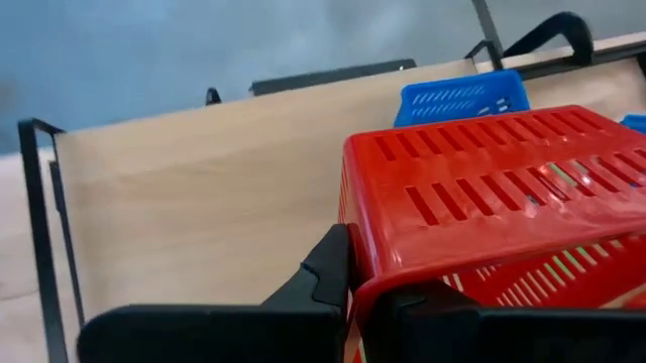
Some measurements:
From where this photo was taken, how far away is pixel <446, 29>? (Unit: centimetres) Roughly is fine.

156 centimetres.

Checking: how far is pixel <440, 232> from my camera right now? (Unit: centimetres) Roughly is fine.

8 centimetres.

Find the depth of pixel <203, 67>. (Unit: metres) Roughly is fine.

1.32 metres.

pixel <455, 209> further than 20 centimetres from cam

No.

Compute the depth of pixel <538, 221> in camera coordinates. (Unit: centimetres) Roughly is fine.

8 centimetres.

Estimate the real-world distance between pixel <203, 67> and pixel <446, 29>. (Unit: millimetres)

1136 millimetres.

